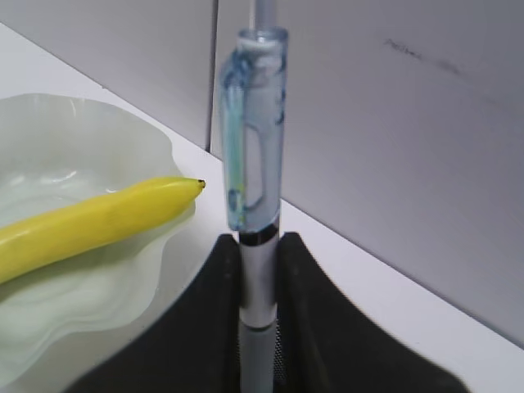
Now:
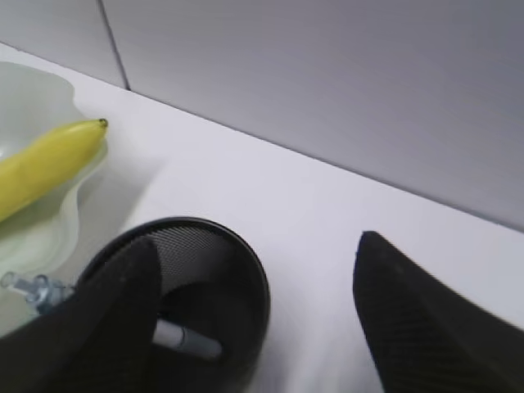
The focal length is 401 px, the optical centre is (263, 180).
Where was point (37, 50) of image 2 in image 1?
[133, 100]
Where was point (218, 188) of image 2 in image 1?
hidden
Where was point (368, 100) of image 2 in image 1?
[462, 217]
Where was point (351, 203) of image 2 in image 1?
[419, 316]
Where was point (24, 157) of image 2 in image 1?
[118, 200]
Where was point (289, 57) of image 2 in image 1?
[389, 160]
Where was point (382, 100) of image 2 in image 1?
[477, 220]
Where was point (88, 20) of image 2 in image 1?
[196, 86]
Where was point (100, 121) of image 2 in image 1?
[199, 182]
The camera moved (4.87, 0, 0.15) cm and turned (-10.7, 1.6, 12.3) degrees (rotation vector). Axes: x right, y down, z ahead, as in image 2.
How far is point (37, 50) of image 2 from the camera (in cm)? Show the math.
In image 1: (133, 100)
Lens distortion: small
With the camera's turn undone = (133, 100) rotated by (10.7, -1.6, -12.3) degrees = (90, 51)
Parallax in x = 90 - 37 = 53 px
Pixels from centre = 90 - 263 = -173 px
Depth = (focal length * move right - pixels from centre * move ahead) / parallax = (401 * 4.87 - (-173) * 0.15) / 53 = (1952.87 - (-25.95)) / 53 = 1978.82 / 53 = 37.3 cm
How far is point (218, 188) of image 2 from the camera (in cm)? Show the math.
In image 1: hidden, so can't triangulate
Estimated depth ~ 30.6 cm
